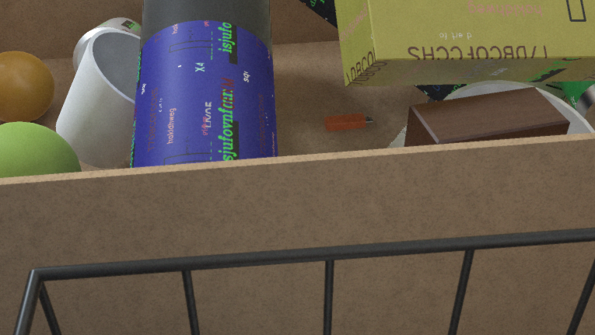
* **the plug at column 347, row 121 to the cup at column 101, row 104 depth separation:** 13 centimetres
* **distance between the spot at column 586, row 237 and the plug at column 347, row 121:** 36 centimetres
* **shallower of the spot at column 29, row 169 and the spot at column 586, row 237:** the spot at column 586, row 237
